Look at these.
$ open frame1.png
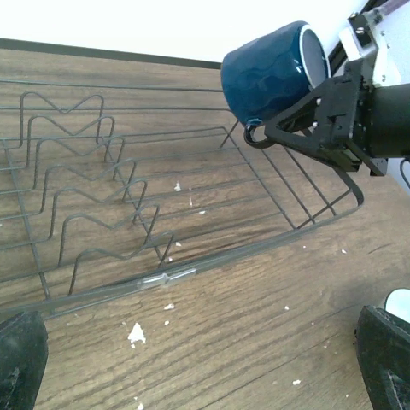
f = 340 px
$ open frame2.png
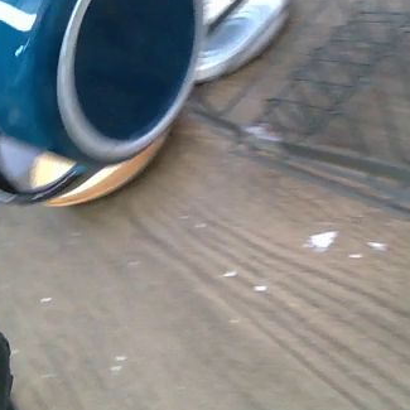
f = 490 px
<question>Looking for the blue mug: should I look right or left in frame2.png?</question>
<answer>left</answer>
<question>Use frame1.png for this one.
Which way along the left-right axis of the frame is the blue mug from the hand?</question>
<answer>right</answer>
